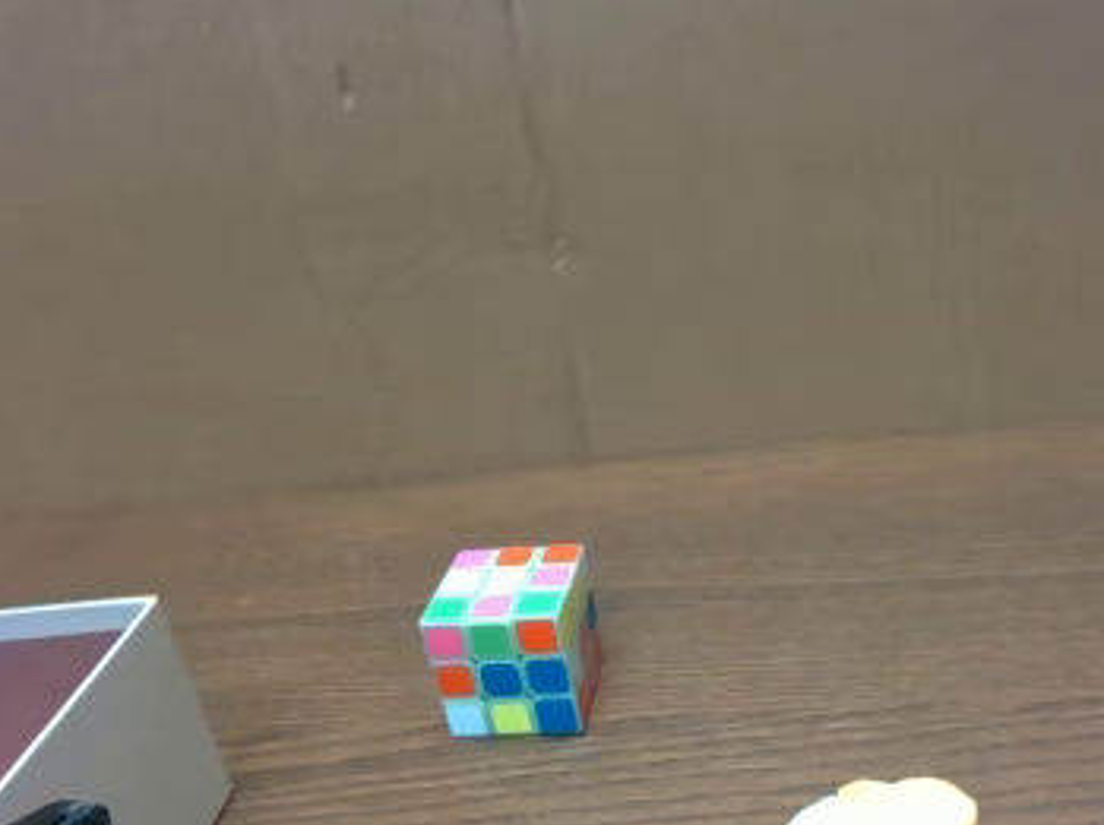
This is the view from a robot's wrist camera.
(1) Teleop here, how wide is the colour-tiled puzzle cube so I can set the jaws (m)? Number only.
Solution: 0.067
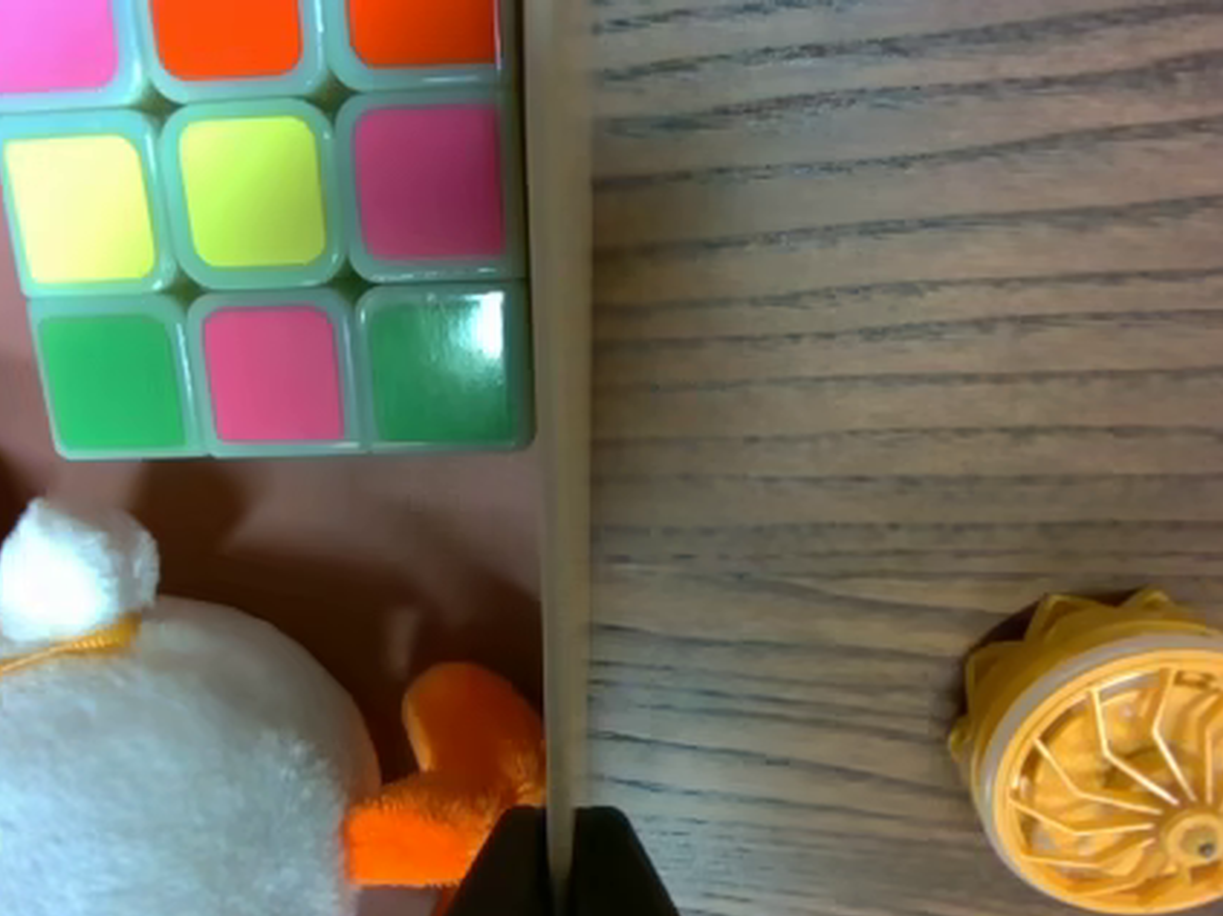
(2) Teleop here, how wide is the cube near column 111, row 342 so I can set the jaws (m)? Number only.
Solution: 0.018
